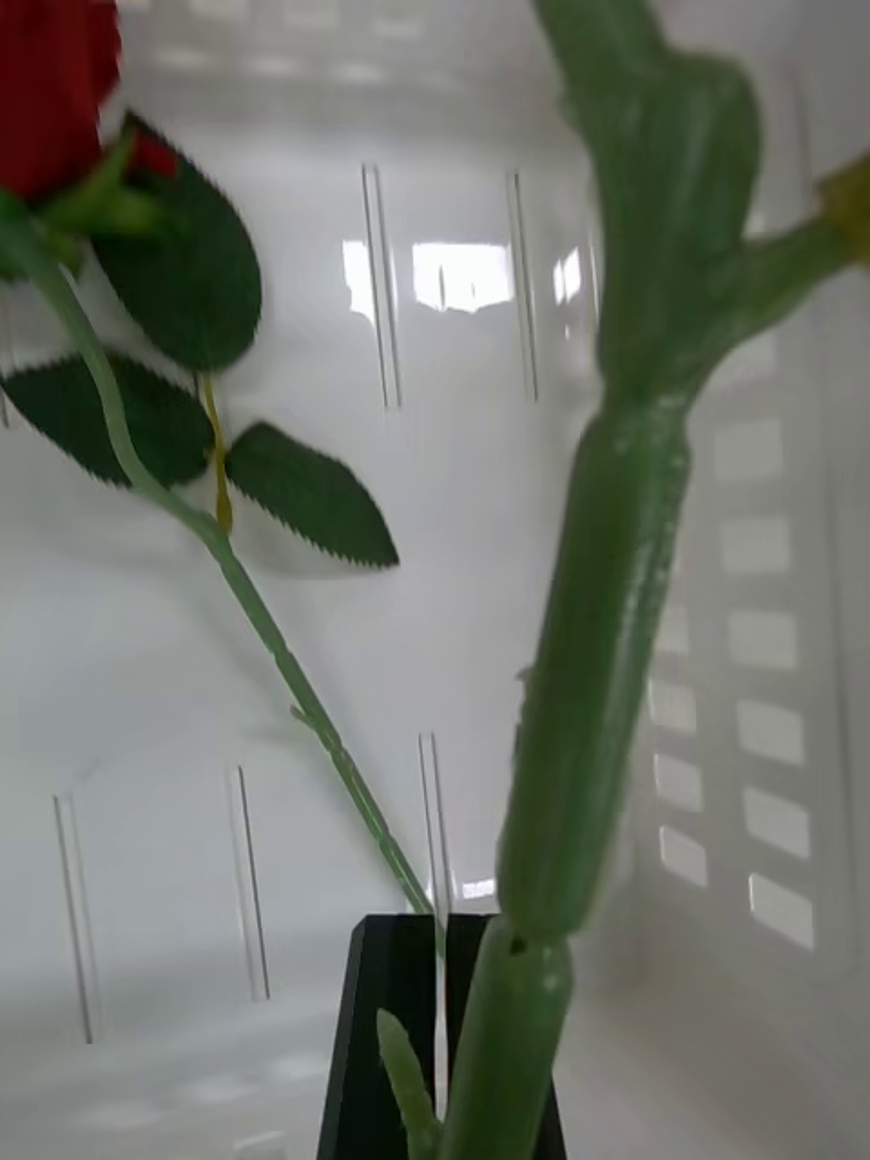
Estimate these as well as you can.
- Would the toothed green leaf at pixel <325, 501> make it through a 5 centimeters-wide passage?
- yes
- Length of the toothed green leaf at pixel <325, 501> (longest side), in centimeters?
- 5.5 centimeters
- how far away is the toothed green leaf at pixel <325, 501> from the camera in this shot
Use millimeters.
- 206 millimeters
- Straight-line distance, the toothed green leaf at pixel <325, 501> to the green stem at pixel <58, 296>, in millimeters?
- 84 millimeters
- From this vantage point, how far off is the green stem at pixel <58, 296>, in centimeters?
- 17.5 centimeters
